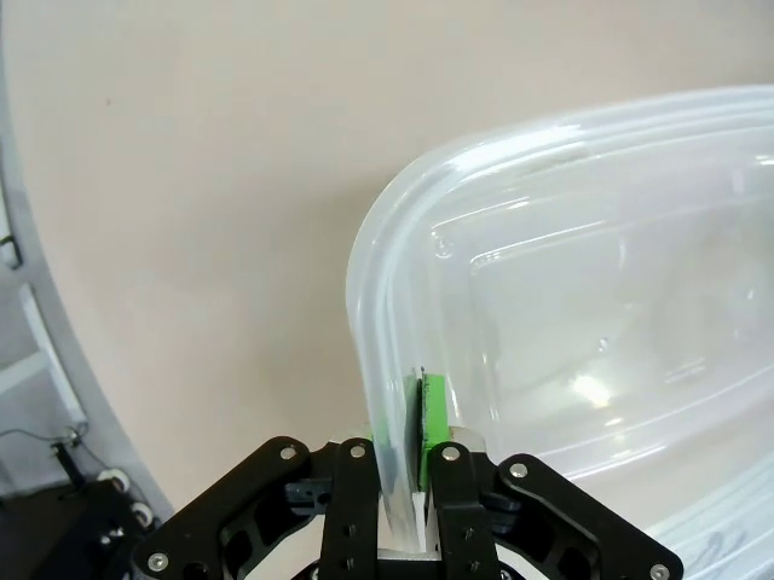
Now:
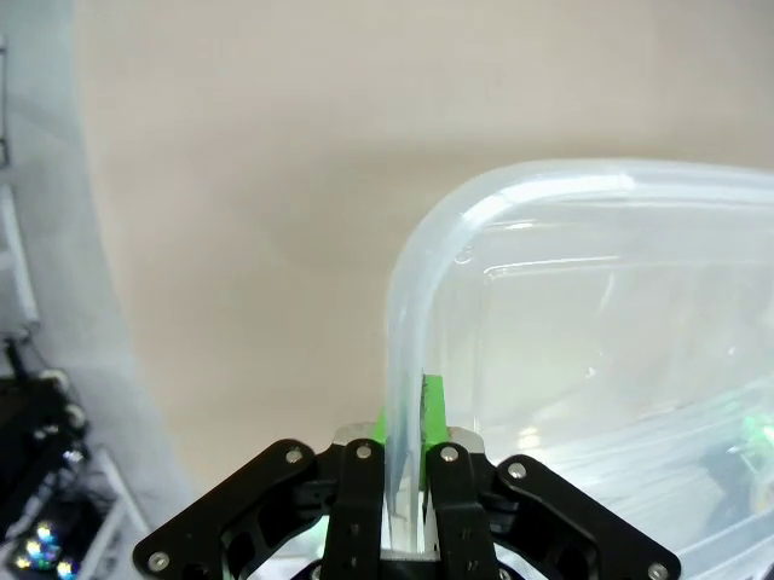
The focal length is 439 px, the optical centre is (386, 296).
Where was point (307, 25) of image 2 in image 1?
out of view
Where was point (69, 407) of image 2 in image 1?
[136, 507]
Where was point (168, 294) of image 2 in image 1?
[175, 388]
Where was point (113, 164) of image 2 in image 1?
[65, 216]
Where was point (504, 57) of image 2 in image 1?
out of view
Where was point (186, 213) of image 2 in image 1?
[174, 263]
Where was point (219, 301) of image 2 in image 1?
[251, 387]
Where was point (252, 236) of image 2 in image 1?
[279, 278]
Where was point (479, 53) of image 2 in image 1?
out of view
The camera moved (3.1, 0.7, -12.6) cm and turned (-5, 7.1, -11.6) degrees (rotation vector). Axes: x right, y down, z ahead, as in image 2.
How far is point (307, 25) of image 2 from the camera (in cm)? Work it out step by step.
In image 1: out of view, so can't triangulate
Depth by eye ≈ 27.4 cm
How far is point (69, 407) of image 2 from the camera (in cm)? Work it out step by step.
In image 1: (136, 507)
Lens distortion: too large to triangulate
Depth by eye ≈ 115.9 cm
